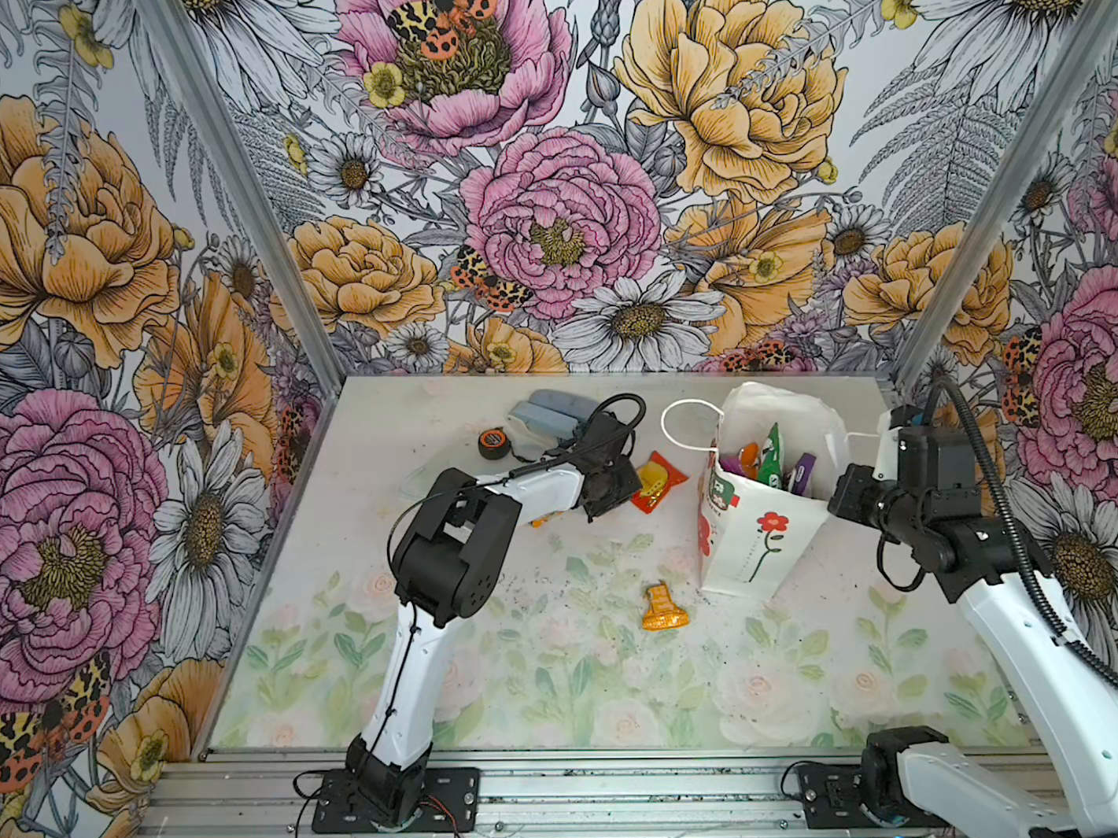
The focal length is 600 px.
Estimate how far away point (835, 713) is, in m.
0.829
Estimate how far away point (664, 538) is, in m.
1.007
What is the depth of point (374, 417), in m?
1.171
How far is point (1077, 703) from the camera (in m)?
0.429
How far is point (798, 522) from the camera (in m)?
0.774
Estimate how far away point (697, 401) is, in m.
0.807
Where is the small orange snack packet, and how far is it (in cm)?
(661, 613), 90.0 cm
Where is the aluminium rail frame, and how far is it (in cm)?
(731, 799), 77.3 cm
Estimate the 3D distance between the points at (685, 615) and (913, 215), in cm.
76.6
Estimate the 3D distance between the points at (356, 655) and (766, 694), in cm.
59.0
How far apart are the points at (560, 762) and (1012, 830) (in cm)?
50.3
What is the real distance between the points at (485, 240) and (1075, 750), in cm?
97.7
